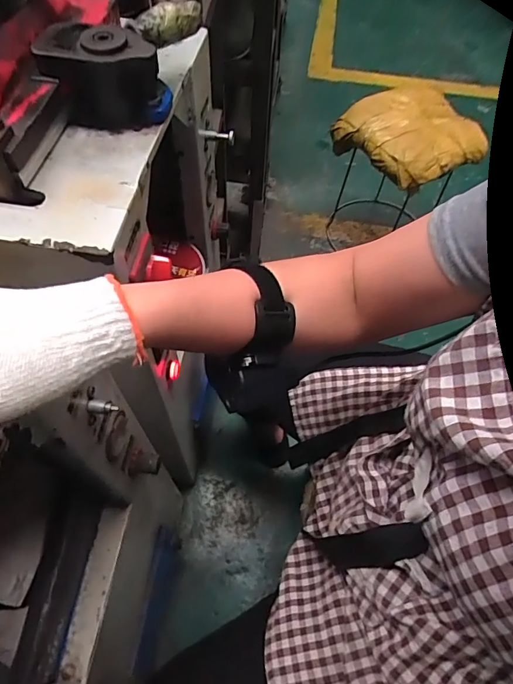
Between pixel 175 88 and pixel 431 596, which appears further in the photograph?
pixel 175 88

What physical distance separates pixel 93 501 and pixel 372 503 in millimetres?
382

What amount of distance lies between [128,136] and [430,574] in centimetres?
51.0

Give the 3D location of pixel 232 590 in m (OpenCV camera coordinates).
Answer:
(-0.053, 0.557, 1.007)

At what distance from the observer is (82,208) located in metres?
0.41

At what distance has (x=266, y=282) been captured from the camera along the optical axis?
349mm

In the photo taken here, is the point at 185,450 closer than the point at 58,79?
No

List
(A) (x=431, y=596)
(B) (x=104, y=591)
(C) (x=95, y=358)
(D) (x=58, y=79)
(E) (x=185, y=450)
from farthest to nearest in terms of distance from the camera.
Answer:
(E) (x=185, y=450), (B) (x=104, y=591), (D) (x=58, y=79), (A) (x=431, y=596), (C) (x=95, y=358)

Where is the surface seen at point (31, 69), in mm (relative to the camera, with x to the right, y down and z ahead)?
(-214, -259, 427)

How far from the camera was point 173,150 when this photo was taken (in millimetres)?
650

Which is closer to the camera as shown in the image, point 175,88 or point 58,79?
point 58,79

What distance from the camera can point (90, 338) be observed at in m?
0.25

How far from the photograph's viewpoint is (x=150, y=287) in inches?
12.03

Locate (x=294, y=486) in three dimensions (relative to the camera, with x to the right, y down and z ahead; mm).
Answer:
(97, 371, 1151)

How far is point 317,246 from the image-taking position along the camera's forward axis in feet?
5.17

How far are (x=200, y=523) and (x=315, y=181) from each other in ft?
4.34

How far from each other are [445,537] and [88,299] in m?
0.27

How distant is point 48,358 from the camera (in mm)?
238

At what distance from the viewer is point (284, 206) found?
5.509 ft

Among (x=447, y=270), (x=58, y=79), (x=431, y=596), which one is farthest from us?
(x=58, y=79)

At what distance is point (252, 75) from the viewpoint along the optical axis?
1036 mm

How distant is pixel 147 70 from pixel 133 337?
0.32m

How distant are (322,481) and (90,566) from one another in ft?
1.07
